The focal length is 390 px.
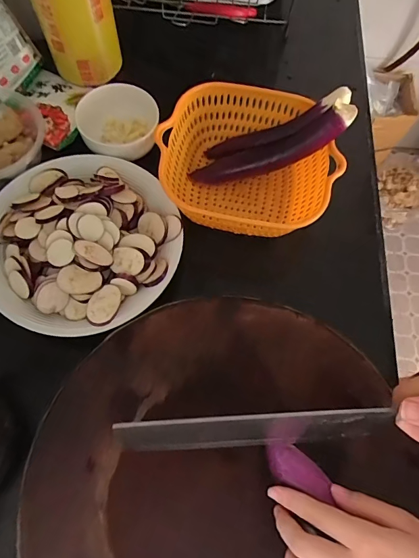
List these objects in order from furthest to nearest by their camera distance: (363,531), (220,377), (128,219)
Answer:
(128,219) → (220,377) → (363,531)

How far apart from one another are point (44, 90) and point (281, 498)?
58.1 cm

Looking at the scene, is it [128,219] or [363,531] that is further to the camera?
[128,219]

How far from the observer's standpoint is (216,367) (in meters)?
0.40

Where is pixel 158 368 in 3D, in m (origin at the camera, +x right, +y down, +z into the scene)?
(-0.052, 0.091, 0.394)

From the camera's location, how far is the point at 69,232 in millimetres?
405

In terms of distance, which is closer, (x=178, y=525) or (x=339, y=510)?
(x=339, y=510)

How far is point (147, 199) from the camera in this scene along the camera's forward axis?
485 millimetres

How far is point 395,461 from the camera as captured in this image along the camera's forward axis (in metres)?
0.38

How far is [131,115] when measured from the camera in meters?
0.52

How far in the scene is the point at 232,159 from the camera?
0.49 metres

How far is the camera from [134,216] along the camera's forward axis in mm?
466

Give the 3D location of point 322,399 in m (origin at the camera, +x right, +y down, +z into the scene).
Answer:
(0.115, 0.123, 0.395)

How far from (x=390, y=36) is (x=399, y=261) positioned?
682 millimetres

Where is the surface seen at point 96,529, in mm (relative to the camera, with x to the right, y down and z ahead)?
(-98, 216, 335)

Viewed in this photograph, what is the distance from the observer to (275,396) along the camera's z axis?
396mm

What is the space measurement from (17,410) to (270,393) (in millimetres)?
269

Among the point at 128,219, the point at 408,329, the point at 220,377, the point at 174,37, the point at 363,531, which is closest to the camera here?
the point at 363,531

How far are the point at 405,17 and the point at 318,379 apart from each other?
3.519ft

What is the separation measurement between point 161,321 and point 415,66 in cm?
124.7

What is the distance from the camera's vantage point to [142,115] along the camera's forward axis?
0.52 m

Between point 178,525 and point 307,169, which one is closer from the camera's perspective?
point 178,525

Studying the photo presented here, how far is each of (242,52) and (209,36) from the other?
0.203 feet
